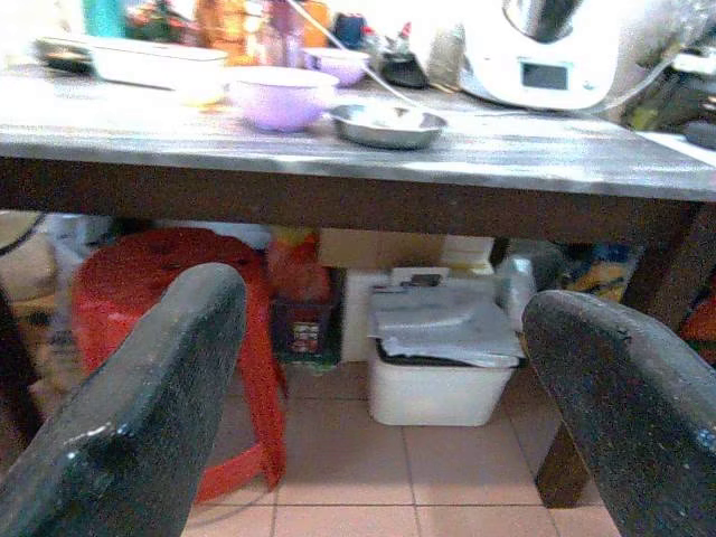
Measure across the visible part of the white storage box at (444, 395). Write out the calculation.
Actual size ≈ 30.2 cm
Endpoints: (369, 382), (496, 404)
Size in pixels = √((496 - 369)² + (404 - 382)²) = 129 px
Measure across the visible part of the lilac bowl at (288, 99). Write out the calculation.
Actual size ≈ 12.2 cm
Endpoints: (231, 94), (331, 104)
Size in pixels = √((331 - 231)² + (104 - 94)²) = 100 px
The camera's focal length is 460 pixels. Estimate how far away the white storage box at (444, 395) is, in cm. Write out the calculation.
Depth = focal length · actual size / size in pixels = 460 · 30.2 / 129 = 107.7 cm
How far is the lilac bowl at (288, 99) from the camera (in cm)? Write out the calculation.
Depth = focal length · actual size / size in pixels = 460 · 12.2 / 100 = 56.1 cm
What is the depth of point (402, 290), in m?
1.086
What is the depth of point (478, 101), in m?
0.918
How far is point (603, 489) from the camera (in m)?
0.077
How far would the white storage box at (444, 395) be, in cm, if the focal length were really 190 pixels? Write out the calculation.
Depth = focal length · actual size / size in pixels = 190 · 30.2 / 129 = 44.5 cm
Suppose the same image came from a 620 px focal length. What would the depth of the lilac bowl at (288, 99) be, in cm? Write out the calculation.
Depth = focal length · actual size / size in pixels = 620 · 12.2 / 100 = 75.6 cm
